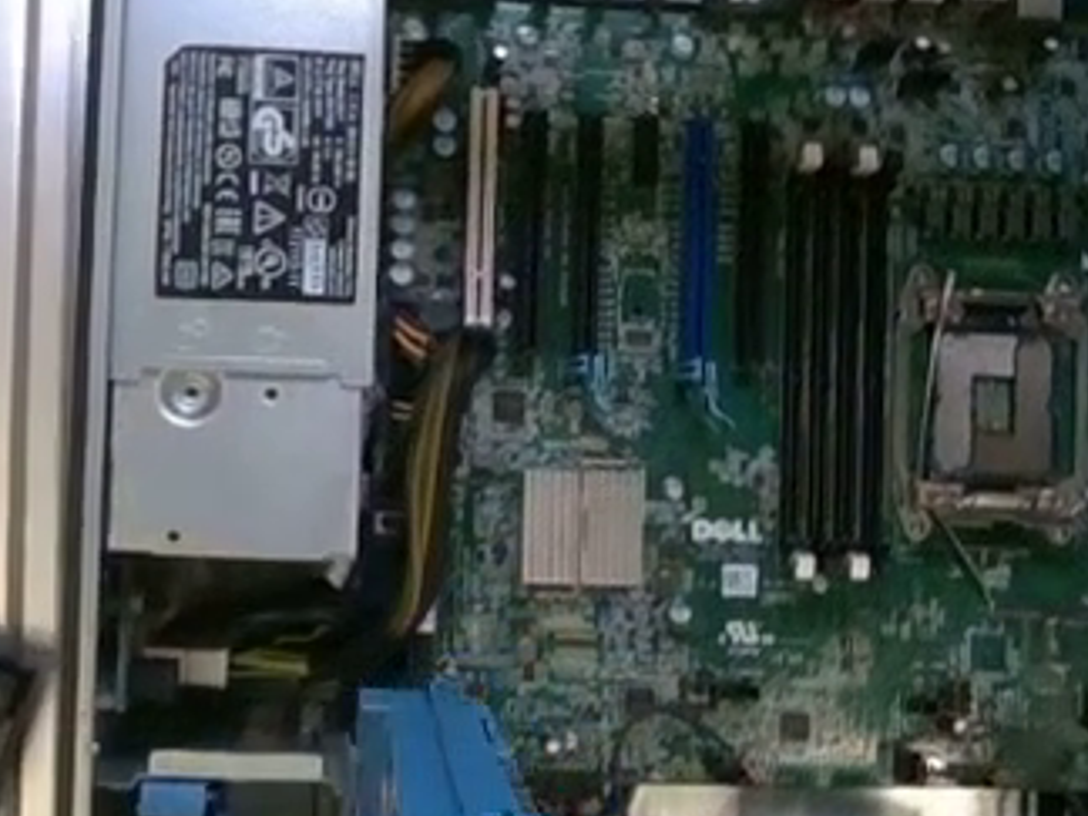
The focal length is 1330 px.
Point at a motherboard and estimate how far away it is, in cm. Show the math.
Position in the image: (834, 495)
Edge pixels: (798, 17), (811, 779)
Size in the image = √((811 - 798)² + (779 - 17)²) = 762 px
Actual size ≈ 28.3 cm
Distance = focal length × actual size / size in the image = 1330 × 28.3 / 762 = 49.4 cm
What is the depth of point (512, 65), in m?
0.485
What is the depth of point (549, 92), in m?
0.485
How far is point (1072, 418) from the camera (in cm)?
49.2
